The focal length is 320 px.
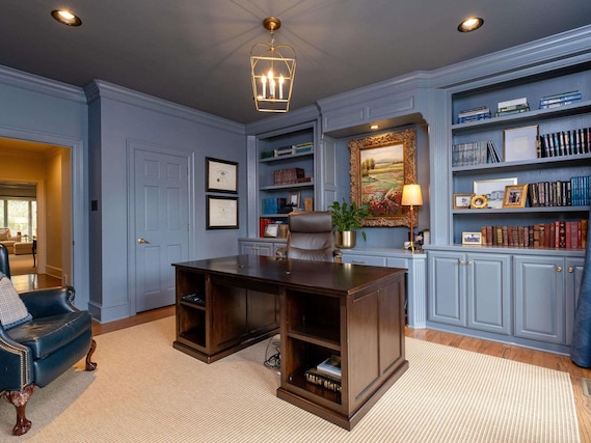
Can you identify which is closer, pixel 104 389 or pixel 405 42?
pixel 104 389

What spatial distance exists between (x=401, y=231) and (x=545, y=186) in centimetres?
149

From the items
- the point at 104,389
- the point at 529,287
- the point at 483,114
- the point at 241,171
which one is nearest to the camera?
the point at 104,389

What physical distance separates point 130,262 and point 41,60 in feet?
7.17

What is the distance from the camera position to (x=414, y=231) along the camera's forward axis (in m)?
3.75

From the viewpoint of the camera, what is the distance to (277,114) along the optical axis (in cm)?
472

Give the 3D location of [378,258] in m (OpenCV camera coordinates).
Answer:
(0.90, 0.40, 3.45)

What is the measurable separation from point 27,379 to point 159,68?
2794 millimetres

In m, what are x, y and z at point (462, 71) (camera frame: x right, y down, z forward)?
(1.63, -1.46, 3.11)

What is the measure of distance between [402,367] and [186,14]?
9.87ft

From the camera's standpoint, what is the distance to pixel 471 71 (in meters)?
3.07

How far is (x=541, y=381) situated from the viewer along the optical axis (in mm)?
2153

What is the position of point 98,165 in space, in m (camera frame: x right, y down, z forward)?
(-2.21, -0.63, 3.66)

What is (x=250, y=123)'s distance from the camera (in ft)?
16.6

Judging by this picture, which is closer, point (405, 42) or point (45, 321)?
point (45, 321)

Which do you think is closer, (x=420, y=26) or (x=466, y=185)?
(x=420, y=26)

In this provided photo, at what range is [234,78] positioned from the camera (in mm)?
3454

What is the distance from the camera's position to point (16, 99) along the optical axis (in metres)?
3.35

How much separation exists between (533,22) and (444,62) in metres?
0.76

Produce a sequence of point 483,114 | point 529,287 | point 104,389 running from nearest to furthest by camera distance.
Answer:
point 104,389, point 529,287, point 483,114

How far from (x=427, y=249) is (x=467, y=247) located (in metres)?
0.37

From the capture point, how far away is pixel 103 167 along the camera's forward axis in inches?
143

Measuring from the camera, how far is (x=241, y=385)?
219 cm
